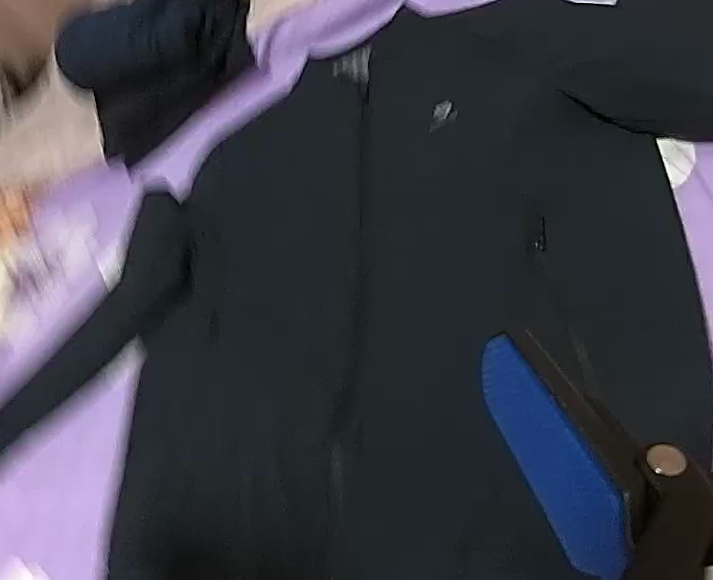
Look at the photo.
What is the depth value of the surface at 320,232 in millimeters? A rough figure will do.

573 millimetres

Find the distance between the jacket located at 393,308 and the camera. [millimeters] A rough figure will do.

472 millimetres

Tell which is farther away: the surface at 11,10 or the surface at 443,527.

The surface at 11,10

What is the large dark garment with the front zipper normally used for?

It is normally worn over the upper body for warmth or protection from the weather.

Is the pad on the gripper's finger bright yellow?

No, it is blue.

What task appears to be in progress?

Handling or folding clothing

